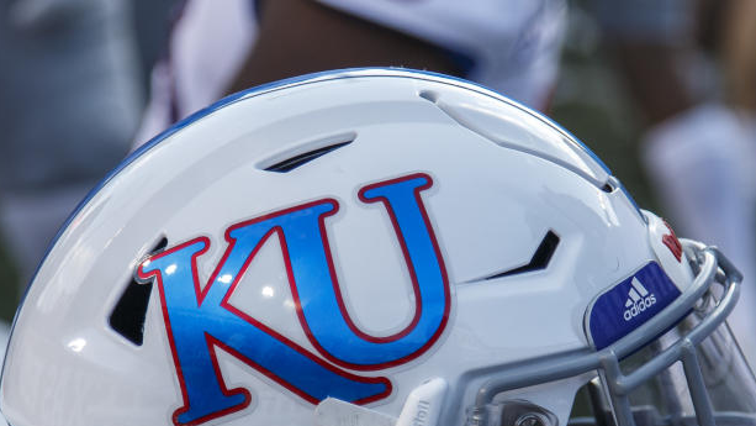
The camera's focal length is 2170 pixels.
Q: Compute the depth of the ku logo at pixel [312, 306] in camera coordinates.
A: The camera sees the ku logo at pixel [312, 306] at a depth of 90.2 centimetres.
Q: Compute the depth of the white football helmet in camera coordinates.
A: The camera sees the white football helmet at a depth of 90.7 centimetres.
Q: Distance from the ku logo at pixel [312, 306] to the white football helmet at pixel [381, 409]?
A: The distance from the white football helmet at pixel [381, 409] to the ku logo at pixel [312, 306] is 5.2 centimetres.
